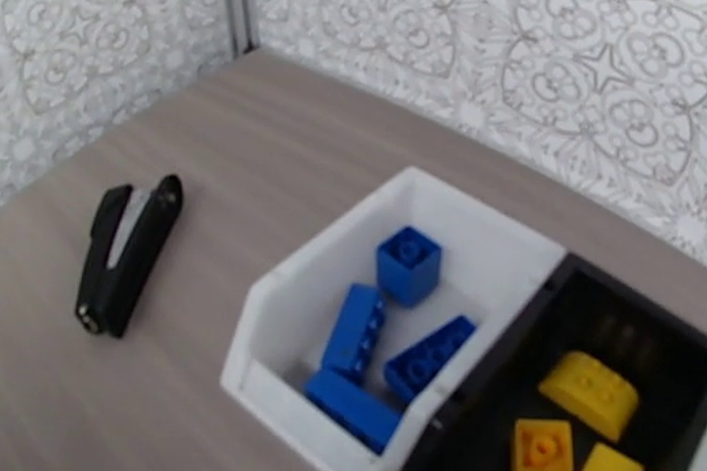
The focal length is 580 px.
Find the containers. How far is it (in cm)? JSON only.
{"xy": [314, 430], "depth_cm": 29.7}
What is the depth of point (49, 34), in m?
0.481
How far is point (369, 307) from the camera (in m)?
0.358
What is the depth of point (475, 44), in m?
0.496
